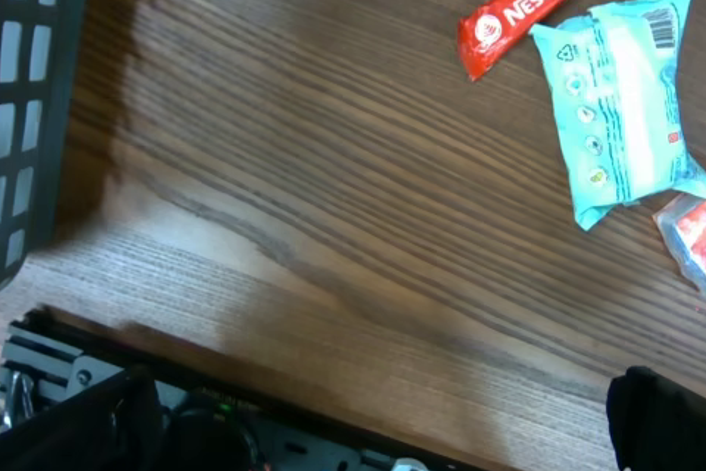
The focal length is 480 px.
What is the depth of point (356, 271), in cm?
32.1
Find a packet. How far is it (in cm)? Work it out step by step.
Pixel: (611, 50)
Edge pixels: (610, 3), (655, 192)
Apparent span = √((655 - 610)² + (192 - 3)²) = 194 px
Physical span ≈ 10.5 cm
Depth = focal length × physical span / apparent span = 480 × 10.5 / 194 = 26.0 cm
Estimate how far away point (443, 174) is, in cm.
30.2
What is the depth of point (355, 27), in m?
0.279
